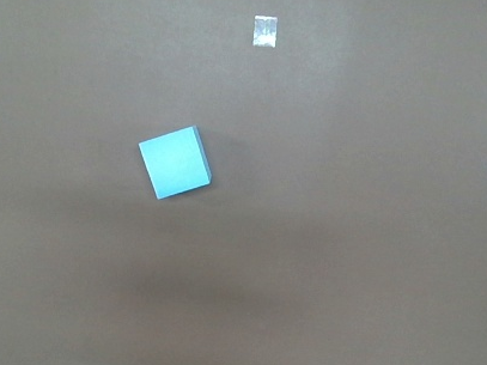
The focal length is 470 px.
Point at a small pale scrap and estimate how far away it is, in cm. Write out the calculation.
Position in the image: (266, 31)
Edge pixels: (264, 45), (266, 15)
Size in the image = sqrt((266 - 264)**2 + (45 - 15)**2) = 30 px
Real size ~ 3.0 cm
Depth = focal length * real size / size in the image = 470 * 3.0 / 30 = 47.0 cm
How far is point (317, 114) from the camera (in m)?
0.519
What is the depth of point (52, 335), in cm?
60.8
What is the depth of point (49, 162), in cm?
54.0
